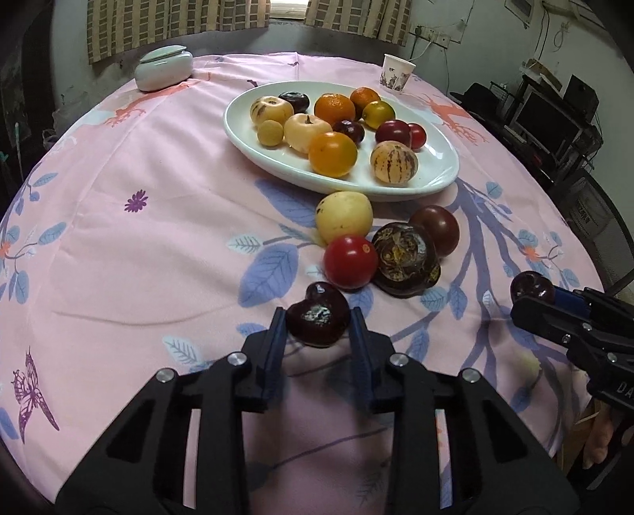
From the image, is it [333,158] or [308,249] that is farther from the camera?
[333,158]

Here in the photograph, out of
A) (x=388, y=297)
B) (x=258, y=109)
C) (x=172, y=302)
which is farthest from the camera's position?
(x=258, y=109)

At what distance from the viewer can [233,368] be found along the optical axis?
73 millimetres

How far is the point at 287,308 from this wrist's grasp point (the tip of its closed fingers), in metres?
0.02

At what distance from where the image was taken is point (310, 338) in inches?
4.56

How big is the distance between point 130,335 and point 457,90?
5.422 ft

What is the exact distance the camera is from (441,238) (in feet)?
0.48

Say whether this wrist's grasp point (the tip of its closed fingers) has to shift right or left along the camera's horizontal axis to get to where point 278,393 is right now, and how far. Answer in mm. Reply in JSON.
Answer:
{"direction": "left", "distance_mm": 19}

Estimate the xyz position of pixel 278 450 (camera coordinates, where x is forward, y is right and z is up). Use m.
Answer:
(0.085, -0.018, -0.094)

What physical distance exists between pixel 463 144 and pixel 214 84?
1.491 feet

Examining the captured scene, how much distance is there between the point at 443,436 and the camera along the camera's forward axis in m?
0.09

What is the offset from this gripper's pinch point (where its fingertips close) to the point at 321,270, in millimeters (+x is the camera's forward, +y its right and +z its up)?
(18, 3, 23)

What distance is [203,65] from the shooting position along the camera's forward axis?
1.450 feet

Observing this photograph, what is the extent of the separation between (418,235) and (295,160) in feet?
0.42

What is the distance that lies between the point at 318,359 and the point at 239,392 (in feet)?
0.19

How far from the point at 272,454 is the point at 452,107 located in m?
0.65

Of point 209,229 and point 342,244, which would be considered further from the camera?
point 209,229

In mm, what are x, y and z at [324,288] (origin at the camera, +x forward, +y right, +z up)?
(126, 4, -19)

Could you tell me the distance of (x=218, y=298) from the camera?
0.13 meters

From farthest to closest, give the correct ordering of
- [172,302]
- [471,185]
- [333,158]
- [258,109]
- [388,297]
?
[471,185] > [258,109] > [333,158] > [388,297] > [172,302]

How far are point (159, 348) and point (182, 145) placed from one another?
0.679ft

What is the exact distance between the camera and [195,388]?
6.7 cm

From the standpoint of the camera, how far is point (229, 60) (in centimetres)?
46.3

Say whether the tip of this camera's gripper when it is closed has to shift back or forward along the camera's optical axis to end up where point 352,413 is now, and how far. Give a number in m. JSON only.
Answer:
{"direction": "back", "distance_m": 0.029}

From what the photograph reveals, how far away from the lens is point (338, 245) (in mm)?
128

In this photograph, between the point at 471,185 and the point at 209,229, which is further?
the point at 471,185

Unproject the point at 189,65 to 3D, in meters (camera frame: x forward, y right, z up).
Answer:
(0.356, -0.277, 0.404)
